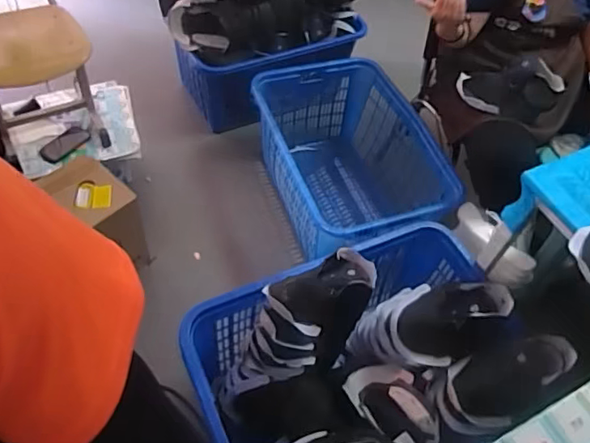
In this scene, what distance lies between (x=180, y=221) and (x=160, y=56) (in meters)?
0.899

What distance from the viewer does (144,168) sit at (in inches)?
79.82

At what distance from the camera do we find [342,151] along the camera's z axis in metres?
2.229

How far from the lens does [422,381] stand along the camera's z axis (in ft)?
4.555

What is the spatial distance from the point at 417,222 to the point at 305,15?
0.970m

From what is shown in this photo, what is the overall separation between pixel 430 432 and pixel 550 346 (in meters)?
0.357

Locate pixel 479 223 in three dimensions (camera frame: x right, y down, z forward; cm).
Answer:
(56.5, 0.6, 161.6)

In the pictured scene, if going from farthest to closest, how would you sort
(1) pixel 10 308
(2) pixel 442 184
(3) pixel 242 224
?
(3) pixel 242 224, (2) pixel 442 184, (1) pixel 10 308

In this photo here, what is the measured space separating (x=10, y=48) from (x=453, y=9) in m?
1.280

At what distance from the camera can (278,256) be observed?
1865 mm

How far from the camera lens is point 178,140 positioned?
7.175 ft

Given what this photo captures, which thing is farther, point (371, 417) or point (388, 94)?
point (388, 94)

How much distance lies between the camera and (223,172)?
2.114 meters

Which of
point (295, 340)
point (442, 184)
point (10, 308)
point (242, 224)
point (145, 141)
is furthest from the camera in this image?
point (145, 141)

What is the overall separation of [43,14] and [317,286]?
1.194m

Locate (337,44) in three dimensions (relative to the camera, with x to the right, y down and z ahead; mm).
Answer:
(169, -702, 2040)

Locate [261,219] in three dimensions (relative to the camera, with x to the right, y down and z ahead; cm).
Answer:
(-12.5, -0.8, 197.5)

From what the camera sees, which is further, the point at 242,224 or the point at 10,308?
the point at 242,224

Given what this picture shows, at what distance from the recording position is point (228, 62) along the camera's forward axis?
74.90 inches

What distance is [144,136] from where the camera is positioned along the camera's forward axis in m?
2.214

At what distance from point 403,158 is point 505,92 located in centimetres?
55.4

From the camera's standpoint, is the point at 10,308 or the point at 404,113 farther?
the point at 404,113

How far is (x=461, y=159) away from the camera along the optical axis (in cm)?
172.6
